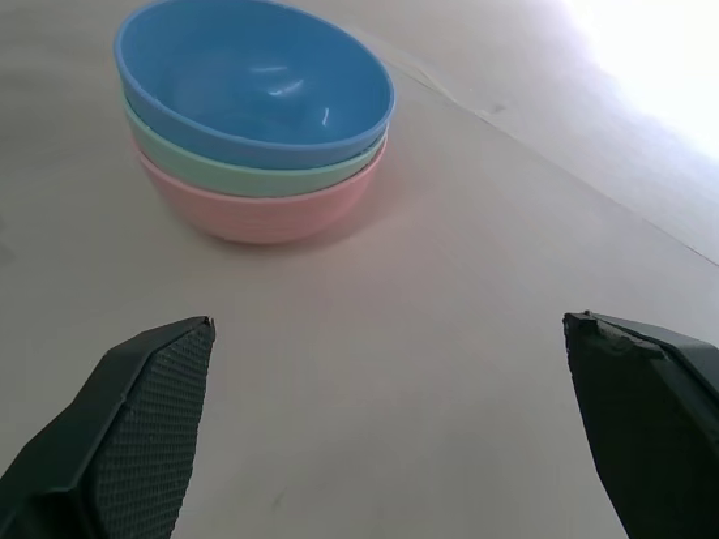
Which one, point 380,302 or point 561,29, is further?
point 561,29

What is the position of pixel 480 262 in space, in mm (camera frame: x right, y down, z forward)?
(67, -3, 287)

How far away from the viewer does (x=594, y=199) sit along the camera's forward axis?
0.35 metres

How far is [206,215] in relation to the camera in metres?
0.23

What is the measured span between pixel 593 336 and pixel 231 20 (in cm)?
25.8

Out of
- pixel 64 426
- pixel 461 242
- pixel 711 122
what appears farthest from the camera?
pixel 711 122

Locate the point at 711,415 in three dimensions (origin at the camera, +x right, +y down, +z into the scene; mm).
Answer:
(44, 18, 64)

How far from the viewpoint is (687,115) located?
17.63 inches

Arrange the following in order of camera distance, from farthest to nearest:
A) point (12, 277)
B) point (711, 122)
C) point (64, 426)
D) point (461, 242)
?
point (711, 122) > point (461, 242) > point (12, 277) > point (64, 426)

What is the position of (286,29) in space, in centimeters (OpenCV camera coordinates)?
(-4.0, -13.3, 28.4)

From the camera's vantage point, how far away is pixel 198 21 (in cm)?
26.5

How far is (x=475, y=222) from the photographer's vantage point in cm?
31.1

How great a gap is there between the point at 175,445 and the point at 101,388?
1.7 centimetres

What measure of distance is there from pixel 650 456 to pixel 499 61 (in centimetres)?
45.2

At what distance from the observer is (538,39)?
1.673 ft

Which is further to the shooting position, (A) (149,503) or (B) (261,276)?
(B) (261,276)

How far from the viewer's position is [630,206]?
34.7 cm

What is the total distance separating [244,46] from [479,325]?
0.647ft

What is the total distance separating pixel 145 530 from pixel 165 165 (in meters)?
0.18

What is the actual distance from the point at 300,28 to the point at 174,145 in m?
0.12

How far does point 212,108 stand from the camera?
0.900 feet

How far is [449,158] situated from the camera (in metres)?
0.35

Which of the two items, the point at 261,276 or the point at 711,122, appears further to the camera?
the point at 711,122
